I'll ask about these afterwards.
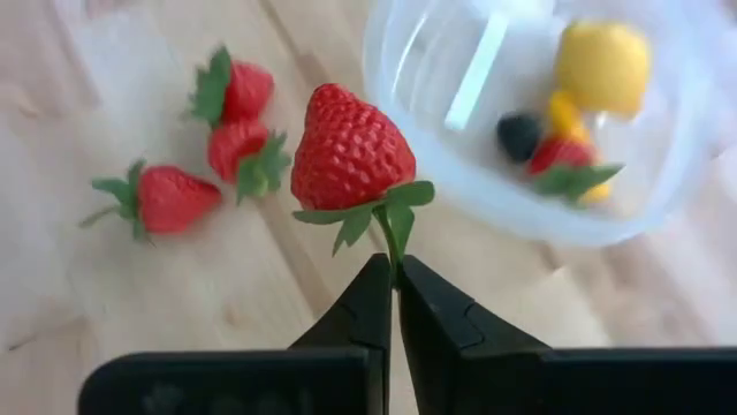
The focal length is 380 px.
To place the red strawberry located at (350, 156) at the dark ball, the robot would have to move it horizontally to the right in the image.
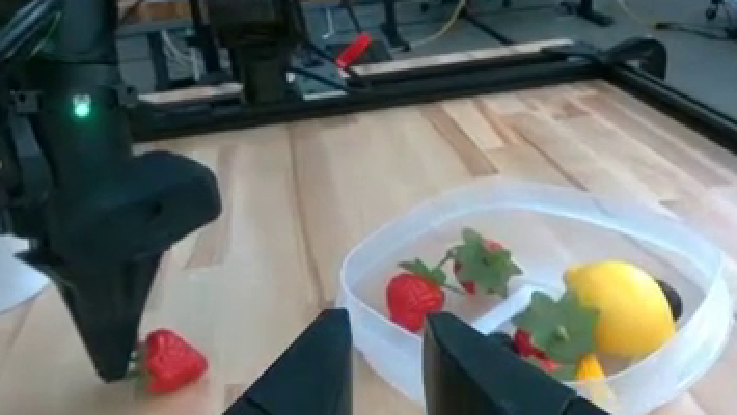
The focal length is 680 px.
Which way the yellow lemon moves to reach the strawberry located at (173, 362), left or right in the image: left.
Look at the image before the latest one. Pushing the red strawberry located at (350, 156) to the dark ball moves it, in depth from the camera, farther
